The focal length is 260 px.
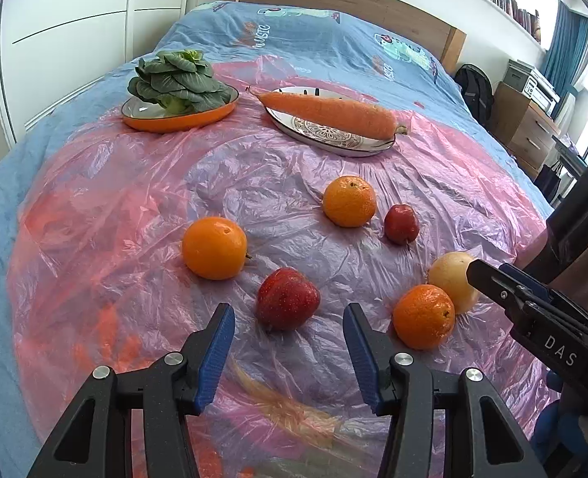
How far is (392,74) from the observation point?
847 mm

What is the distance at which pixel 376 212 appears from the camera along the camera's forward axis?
22.6 centimetres

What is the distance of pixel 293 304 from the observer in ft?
0.439

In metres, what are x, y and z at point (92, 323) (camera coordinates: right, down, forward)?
(-0.112, 0.047, 0.104)

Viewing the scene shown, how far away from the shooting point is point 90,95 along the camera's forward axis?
32.3cm

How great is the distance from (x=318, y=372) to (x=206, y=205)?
14.0 centimetres

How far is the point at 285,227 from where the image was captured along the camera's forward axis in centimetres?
18.9

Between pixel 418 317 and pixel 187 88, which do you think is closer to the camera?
pixel 418 317

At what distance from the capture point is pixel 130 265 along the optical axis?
0.133m

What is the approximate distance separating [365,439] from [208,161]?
246 mm

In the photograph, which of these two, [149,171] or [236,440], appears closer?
[236,440]

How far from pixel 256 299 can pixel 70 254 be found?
0.131m

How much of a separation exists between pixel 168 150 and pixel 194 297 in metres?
0.158

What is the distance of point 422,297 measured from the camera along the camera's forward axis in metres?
0.147

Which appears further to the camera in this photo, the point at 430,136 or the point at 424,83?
the point at 424,83

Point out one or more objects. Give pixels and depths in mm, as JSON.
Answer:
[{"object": "pink plastic sheet", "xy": [243, 162], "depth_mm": 228}]

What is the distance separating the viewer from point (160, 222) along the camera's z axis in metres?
0.159

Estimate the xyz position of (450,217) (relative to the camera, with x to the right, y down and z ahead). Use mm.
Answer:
(165, -23, 233)
